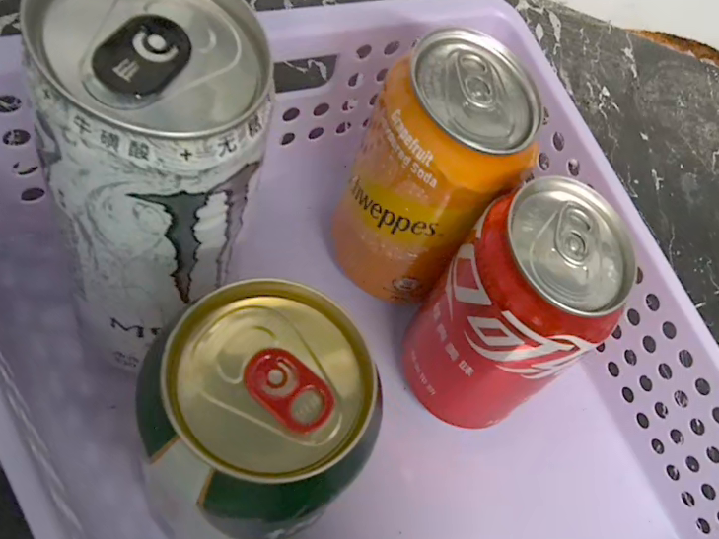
Operator: I want to know how far the spot at pixel 88,158 is from the camera.
Robot: 18.4 cm
Operator: I want to know how far the spot at pixel 606,92 is from the camera.
Robot: 46.2 cm
Operator: I want to know how far the spot at pixel 120,151 is from the camera.
Robot: 17.9 cm
Operator: I want to know how far the spot at pixel 169,395 is from the camera.
Robot: 18.0 cm
Operator: I want to know how far the spot at pixel 597,52 is from the camera.
Robot: 47.9 cm
Operator: I want to know how far the spot at pixel 497,33 is from the camera.
Robot: 33.6 cm
Operator: Work out how far the spot at pixel 606,92 is from the spot at pixel 597,52.
Robot: 3.4 cm
Operator: Find the distance between the spot at pixel 184,39 and the camera.
Robot: 19.1 cm
